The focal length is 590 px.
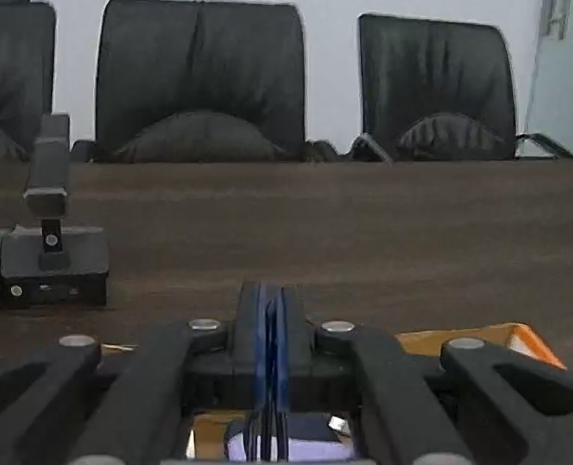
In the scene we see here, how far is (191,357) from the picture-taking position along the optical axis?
100mm

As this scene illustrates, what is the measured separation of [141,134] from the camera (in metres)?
1.284

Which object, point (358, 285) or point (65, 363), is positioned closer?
point (65, 363)

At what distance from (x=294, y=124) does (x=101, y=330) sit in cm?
94.2

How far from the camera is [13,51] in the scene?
120.2cm

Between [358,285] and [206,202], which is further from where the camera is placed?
[206,202]

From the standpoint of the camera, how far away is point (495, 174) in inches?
36.86

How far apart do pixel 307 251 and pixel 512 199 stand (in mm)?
367

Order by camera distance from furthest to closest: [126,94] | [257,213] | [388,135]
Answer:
[388,135] > [126,94] > [257,213]

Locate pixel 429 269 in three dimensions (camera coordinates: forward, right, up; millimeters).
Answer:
(640, 157, -42)

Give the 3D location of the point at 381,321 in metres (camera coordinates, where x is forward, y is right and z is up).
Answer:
(0.544, 0.088, -0.084)

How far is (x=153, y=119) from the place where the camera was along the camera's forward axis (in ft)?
4.218

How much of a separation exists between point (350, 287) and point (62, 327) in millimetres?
282

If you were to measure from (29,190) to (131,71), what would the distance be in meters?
0.881

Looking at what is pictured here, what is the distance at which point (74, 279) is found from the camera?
19.87 inches

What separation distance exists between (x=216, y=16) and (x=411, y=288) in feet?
3.047

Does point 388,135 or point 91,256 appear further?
point 388,135

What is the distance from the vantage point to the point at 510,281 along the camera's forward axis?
24.53 inches

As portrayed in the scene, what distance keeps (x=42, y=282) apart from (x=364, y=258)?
1.117ft

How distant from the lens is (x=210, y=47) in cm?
128.0

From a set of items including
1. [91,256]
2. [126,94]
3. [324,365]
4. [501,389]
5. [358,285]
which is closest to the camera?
[501,389]

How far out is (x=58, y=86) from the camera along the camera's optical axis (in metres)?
2.641

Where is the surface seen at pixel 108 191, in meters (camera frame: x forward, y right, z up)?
(0.755, -0.235, 0.051)
